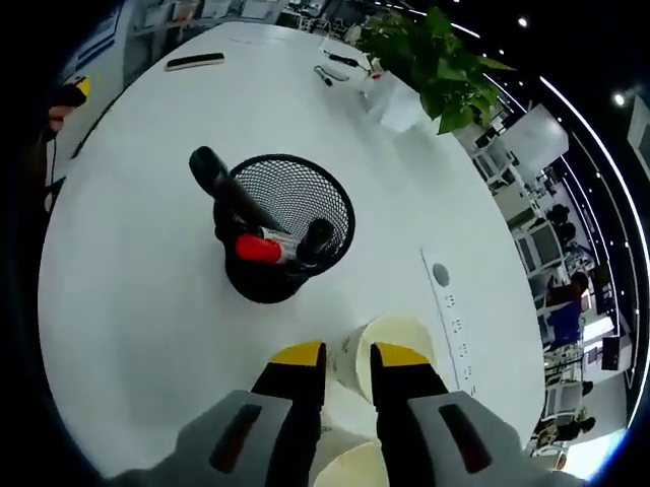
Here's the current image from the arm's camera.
Query: What's the distance from my viewpoint to point column 421, row 154?
[A] 50 centimetres [B] 28 centimetres
Result: [A] 50 centimetres
Query: Point column 266, row 140 to point column 272, row 347, how far?
[A] 8 centimetres [B] 33 centimetres [C] 21 centimetres [D] 13 centimetres
Result: [B] 33 centimetres
Query: Please report the distance between the lens and point column 187, row 136.
[A] 14 centimetres [B] 57 centimetres [C] 28 centimetres
Result: [C] 28 centimetres
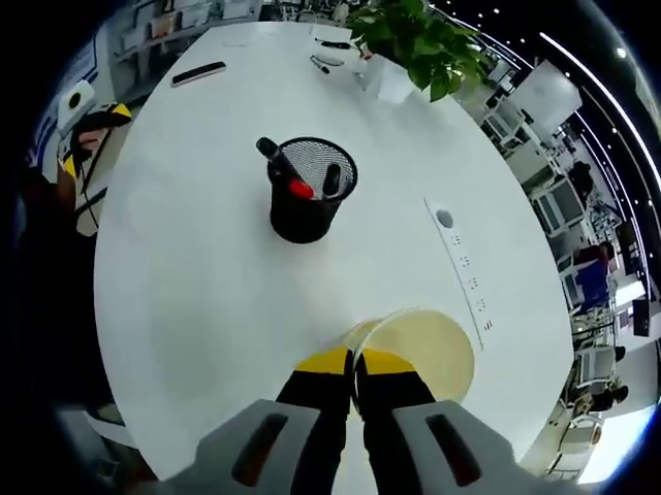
Query: What's the distance from my viewpoint to point column 259, row 273?
[A] 12 centimetres [B] 24 centimetres
Result: [B] 24 centimetres
Query: Point column 259, row 273 to point column 196, row 202, how far?
[A] 8 centimetres [B] 14 centimetres
Result: [B] 14 centimetres
Query: Please report the distance between the lens and point column 358, row 289.
[A] 55 centimetres [B] 27 centimetres
Result: [B] 27 centimetres
